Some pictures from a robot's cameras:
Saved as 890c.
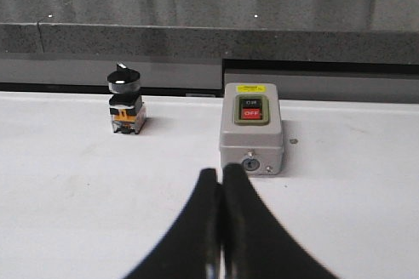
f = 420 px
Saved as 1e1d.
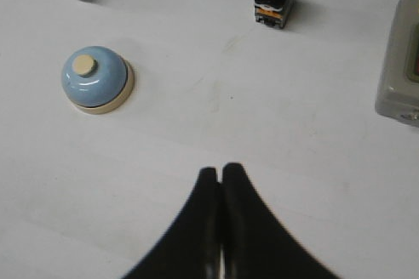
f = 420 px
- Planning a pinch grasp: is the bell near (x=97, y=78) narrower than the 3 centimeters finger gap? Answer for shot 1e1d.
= no
